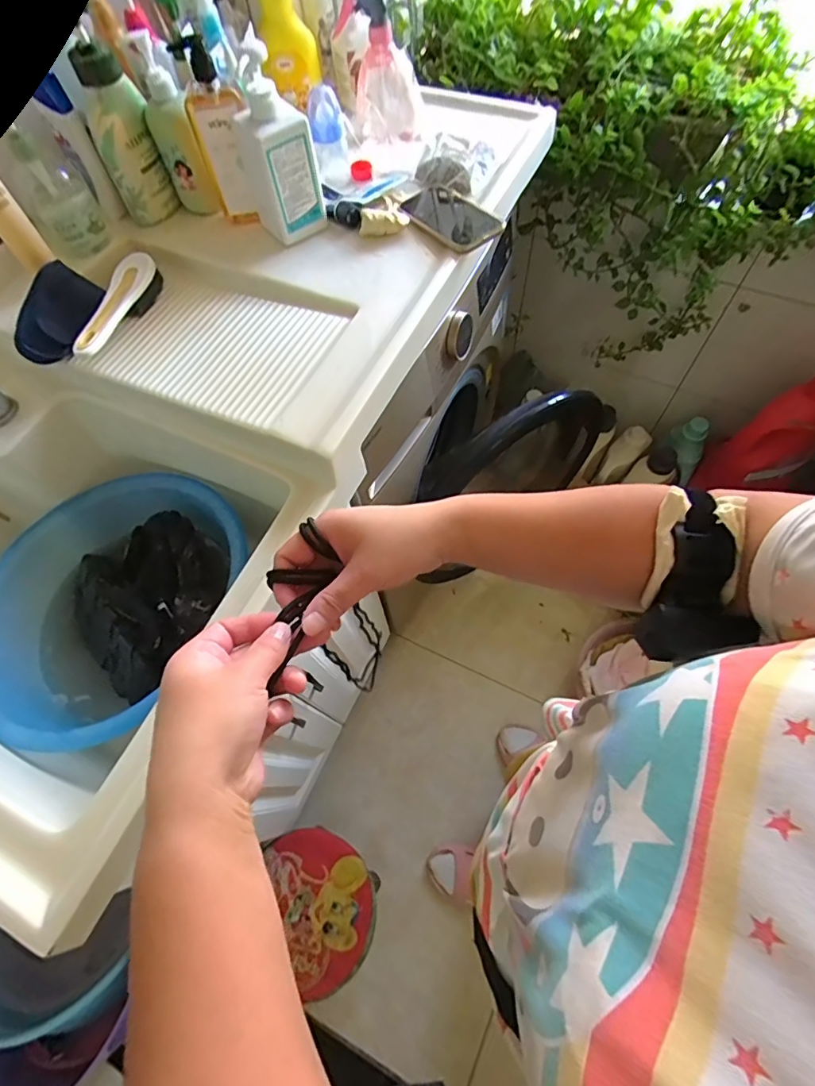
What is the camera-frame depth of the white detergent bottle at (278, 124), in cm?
62.6
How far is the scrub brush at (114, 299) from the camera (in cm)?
65.7
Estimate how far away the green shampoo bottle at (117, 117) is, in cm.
66.3
